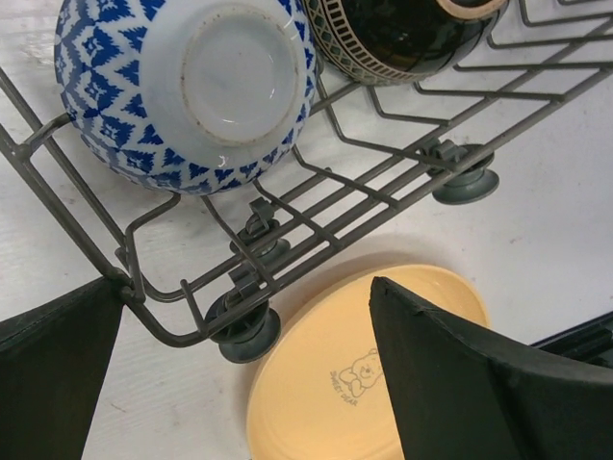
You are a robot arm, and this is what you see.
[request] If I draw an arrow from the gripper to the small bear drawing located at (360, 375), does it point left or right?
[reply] right
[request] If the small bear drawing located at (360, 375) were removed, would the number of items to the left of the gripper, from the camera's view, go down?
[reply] no
